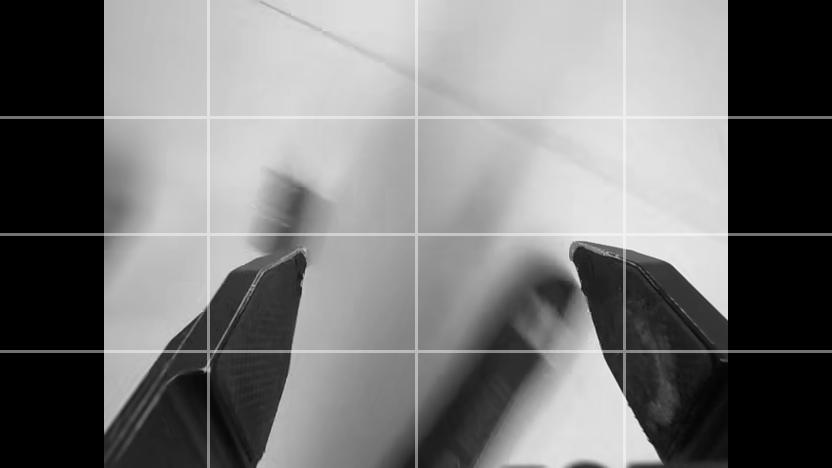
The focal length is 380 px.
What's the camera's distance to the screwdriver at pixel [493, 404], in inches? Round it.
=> About 8 in.
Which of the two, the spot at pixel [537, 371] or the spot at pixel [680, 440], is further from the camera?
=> The spot at pixel [537, 371].
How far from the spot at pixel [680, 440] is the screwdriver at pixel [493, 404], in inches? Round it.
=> About 6 in.
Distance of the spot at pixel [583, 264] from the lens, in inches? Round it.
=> About 4 in.
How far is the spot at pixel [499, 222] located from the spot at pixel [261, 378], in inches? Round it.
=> About 7 in.
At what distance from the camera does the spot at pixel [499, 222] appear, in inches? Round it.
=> About 9 in.
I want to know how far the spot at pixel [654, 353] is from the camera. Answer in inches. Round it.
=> About 3 in.
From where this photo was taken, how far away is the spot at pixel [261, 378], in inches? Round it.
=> About 3 in.
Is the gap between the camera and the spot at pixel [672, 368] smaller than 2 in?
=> No.
